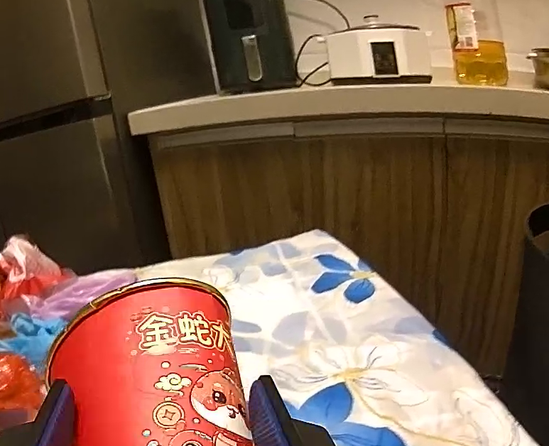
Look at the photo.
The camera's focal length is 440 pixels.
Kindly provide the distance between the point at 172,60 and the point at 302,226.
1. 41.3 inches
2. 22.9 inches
2. 22.9 inches
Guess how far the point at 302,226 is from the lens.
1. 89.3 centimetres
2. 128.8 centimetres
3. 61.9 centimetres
1. 89.3 centimetres
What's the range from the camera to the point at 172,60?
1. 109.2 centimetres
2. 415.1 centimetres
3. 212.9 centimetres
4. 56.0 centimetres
1. 109.2 centimetres
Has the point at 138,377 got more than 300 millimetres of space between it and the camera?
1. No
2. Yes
1. No
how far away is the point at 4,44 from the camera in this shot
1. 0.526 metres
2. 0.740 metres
2. 0.740 metres
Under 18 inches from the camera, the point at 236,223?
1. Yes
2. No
2. No
